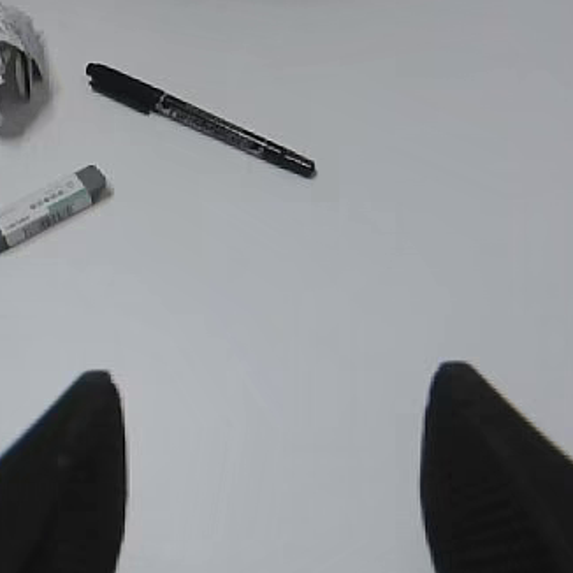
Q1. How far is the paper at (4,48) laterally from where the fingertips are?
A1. 129 millimetres to the left.

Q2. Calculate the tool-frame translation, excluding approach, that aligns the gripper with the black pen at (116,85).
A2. 78 millimetres to the left and 34 millimetres down.

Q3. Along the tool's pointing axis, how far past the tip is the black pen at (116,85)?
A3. 353 millimetres.

